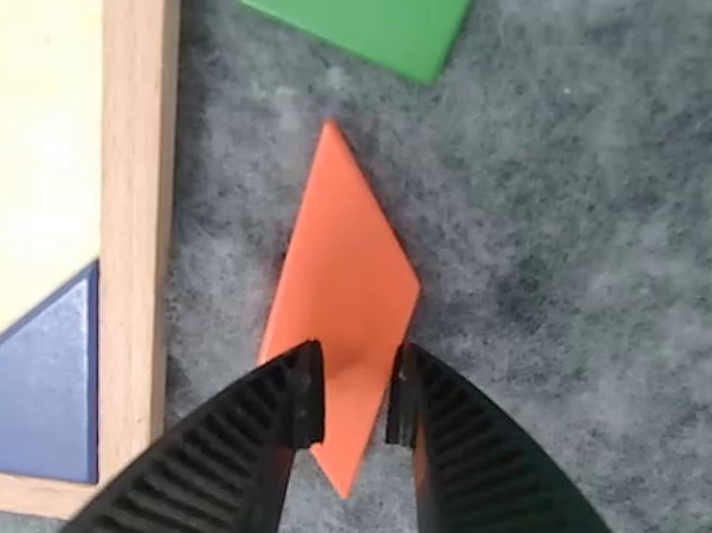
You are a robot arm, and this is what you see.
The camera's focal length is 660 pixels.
[request] Measure the orange parallelogram at x=339, y=277 to pixel x=267, y=508, straight line. Report lengths in m. Answer in JSON.
[reply] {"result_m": 0.045}
[request] Check: the orange parallelogram at x=339, y=277 nearer than 0.052 m to camera? Answer in JSON.
[reply] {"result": false}
[request] Measure the straight-line distance from pixel x=302, y=393 to pixel x=429, y=378. Report lengths in m. Answer in JSON.
[reply] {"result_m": 0.022}
[request] How far is pixel x=320, y=235 away from pixel x=498, y=463, in m? Answer in JSON.
[reply] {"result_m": 0.052}
